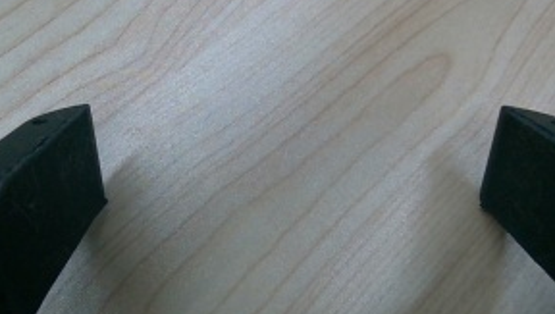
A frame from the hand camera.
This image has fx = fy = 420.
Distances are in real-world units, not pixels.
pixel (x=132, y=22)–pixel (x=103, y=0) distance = 12 mm
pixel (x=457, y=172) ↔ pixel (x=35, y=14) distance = 119 mm
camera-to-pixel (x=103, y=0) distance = 115 mm
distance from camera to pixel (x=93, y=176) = 82 mm
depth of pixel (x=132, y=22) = 113 mm
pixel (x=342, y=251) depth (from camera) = 94 mm
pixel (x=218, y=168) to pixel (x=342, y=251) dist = 34 mm
